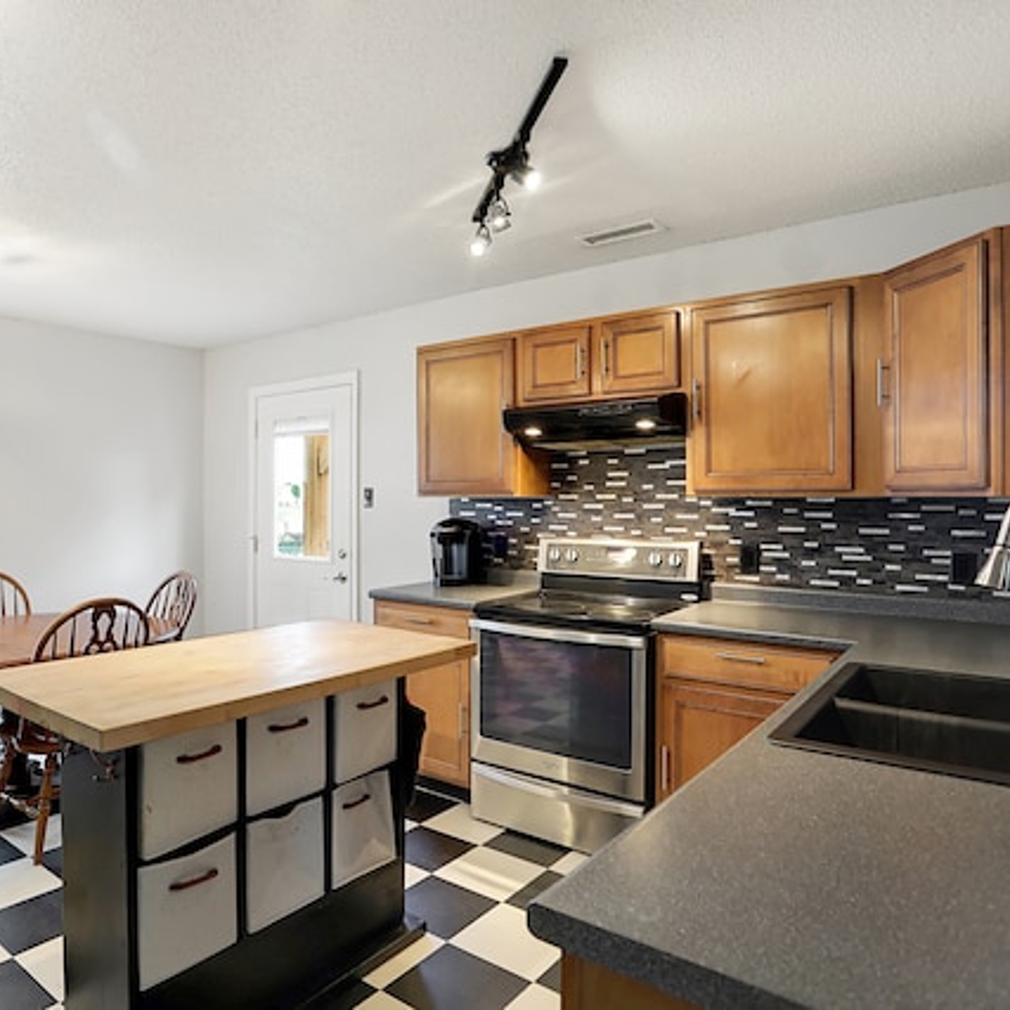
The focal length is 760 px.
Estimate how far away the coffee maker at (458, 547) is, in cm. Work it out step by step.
Edges: (458, 517), (458, 586)
True size: about 32.8 cm
Size in pixels = 586 - 517 = 69 px
Distance = focal length * true size / size in pixels = 760 * 32.8 / 69 = 361.3 cm
